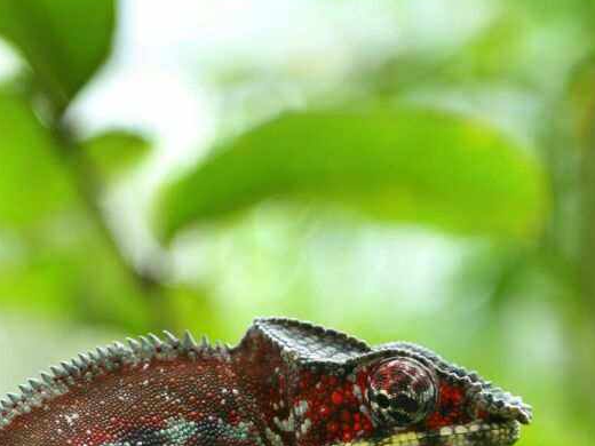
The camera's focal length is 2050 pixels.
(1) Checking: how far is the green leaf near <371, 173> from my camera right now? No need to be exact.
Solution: 64 centimetres or so.
